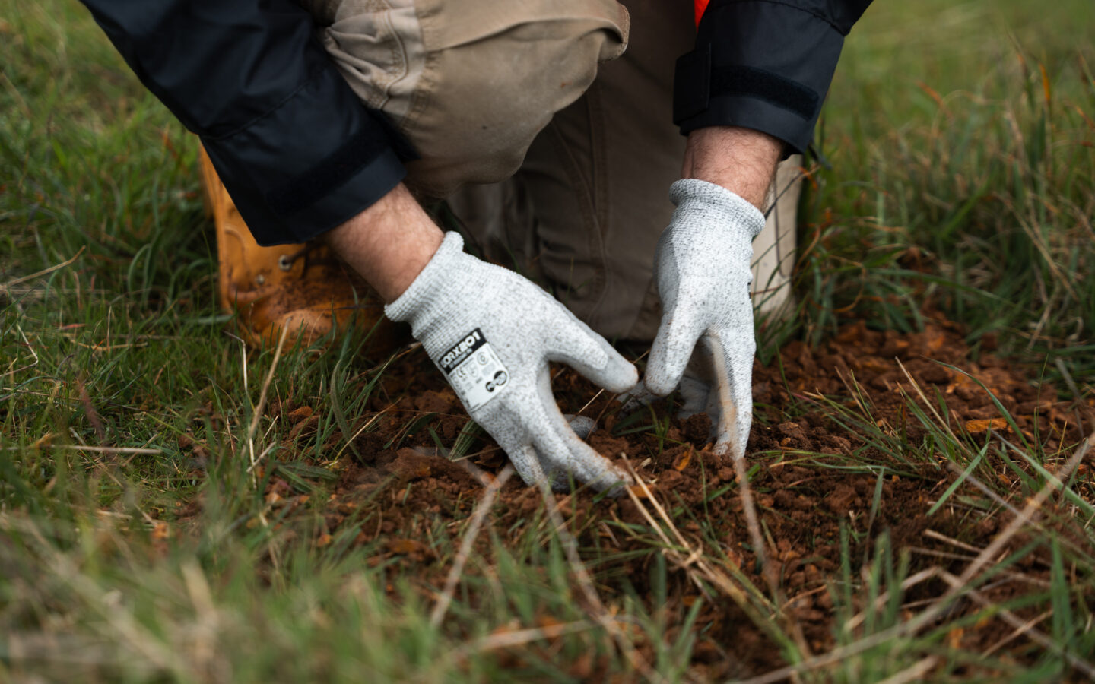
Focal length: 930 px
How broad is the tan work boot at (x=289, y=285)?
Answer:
Looks like 10.7 cm.
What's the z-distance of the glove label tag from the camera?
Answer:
It's roughly 64.1 cm from the lens.
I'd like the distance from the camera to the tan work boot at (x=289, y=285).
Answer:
That's 82.7 cm.
